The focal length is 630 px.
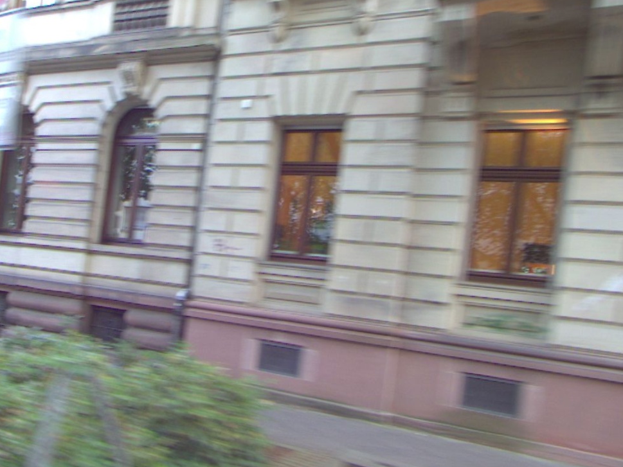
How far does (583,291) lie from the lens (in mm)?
7503

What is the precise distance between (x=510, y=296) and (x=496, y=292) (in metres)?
0.16

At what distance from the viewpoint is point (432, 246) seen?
8.08m

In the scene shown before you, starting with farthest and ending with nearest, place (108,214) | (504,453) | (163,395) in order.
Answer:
(108,214) → (504,453) → (163,395)

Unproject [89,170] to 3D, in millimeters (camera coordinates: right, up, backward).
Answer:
(-3632, 1017, -10120)

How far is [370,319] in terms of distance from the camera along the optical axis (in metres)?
8.06

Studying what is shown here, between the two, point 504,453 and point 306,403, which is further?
point 306,403

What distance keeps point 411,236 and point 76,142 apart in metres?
5.63

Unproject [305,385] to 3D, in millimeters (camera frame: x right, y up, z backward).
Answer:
(-88, -1890, -8164)

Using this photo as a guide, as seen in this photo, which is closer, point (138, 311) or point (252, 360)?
point (252, 360)

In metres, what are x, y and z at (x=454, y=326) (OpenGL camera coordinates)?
(1.68, -1.09, -7.98)

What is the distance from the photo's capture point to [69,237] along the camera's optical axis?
9945 millimetres

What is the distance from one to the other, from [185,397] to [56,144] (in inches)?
277

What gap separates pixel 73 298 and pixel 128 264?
3.71 ft

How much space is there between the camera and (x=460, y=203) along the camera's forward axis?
26.4 feet

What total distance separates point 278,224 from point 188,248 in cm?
135

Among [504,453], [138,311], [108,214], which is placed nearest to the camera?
[504,453]

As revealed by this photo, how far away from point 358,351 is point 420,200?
194 centimetres

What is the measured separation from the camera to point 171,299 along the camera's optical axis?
29.9 ft

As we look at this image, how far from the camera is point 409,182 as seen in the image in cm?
818

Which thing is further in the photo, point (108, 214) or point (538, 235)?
point (538, 235)

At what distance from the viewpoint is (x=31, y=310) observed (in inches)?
394

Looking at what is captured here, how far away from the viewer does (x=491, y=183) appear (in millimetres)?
8349
